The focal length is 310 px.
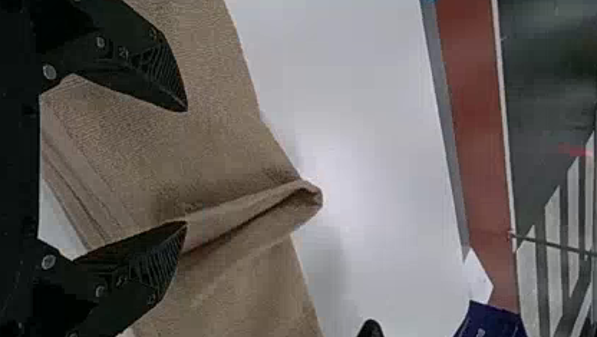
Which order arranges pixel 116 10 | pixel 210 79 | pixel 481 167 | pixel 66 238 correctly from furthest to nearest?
1. pixel 481 167
2. pixel 210 79
3. pixel 66 238
4. pixel 116 10

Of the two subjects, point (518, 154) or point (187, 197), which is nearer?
point (187, 197)

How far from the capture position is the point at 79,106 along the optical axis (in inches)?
8.33

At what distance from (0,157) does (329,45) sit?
330mm

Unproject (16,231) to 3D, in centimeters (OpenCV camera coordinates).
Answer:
(-8.4, 1.9, 9.2)

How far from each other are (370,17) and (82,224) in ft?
1.27

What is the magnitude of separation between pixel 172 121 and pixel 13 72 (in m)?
0.16

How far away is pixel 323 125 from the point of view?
0.37 m

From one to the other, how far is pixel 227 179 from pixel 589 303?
7.63 meters

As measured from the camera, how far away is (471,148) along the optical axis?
261.1 cm

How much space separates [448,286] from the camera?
0.60 m

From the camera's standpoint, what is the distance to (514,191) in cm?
303.2

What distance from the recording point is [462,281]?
63.5 centimetres

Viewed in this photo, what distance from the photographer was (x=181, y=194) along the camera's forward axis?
0.26 meters

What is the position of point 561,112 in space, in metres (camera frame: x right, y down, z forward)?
(3.243, -0.690, 3.764)

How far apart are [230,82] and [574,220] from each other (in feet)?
19.50

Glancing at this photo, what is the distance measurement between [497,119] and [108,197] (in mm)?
3144

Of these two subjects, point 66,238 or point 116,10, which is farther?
point 66,238

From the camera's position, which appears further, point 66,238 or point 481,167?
point 481,167

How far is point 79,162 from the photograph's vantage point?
0.704 ft

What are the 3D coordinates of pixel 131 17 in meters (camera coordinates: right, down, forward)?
(-0.076, -0.068, 0.139)

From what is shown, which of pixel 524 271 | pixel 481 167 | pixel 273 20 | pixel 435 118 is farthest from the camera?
pixel 524 271

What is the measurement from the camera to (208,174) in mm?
273
